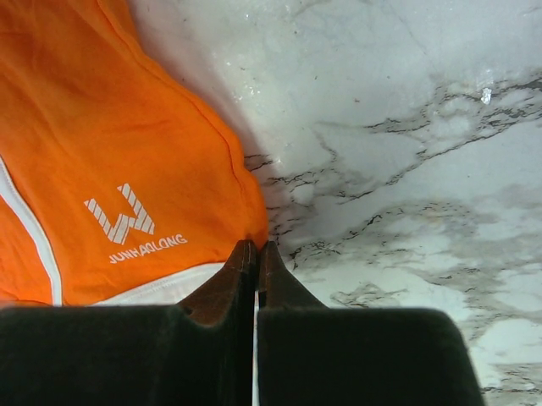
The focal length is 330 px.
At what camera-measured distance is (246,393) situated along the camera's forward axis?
7.8 cm

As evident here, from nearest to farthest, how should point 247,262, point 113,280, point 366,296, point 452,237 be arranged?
point 247,262
point 452,237
point 366,296
point 113,280

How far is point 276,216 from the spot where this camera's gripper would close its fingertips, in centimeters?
1.6

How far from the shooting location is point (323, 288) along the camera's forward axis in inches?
6.67

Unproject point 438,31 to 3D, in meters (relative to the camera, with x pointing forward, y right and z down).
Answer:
(0.102, 0.051, -0.054)

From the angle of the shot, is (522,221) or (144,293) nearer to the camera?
(522,221)

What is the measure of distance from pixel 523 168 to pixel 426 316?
114 millimetres

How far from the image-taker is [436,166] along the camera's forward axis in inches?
4.85

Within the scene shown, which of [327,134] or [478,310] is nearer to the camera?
[327,134]

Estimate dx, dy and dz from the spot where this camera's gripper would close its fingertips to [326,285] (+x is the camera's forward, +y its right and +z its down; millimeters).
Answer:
(18, 32, 21)

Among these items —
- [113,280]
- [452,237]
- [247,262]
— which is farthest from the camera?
[113,280]

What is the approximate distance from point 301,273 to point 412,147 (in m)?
0.081

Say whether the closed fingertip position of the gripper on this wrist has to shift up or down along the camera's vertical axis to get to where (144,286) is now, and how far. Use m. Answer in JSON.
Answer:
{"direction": "down", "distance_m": 0.027}

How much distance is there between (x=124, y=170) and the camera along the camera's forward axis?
0.153 m

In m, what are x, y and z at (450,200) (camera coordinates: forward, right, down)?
(0.128, 0.069, -0.002)

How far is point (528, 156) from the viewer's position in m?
0.113

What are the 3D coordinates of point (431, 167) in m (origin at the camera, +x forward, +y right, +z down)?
(0.124, 0.059, -0.014)

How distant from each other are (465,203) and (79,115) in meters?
0.165

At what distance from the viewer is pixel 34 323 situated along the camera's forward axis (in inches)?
1.26

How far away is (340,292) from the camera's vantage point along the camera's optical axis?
16.7 cm

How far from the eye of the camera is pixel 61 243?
19.1 centimetres

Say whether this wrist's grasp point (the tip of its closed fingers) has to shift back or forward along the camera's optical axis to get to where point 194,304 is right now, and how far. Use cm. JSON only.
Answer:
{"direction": "back", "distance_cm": 7.2}

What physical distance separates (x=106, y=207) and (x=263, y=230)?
8.3 centimetres

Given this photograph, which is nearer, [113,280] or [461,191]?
[461,191]

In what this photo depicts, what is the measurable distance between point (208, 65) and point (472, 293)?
0.149 m

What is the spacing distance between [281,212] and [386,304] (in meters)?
0.071

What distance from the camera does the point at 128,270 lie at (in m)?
0.185
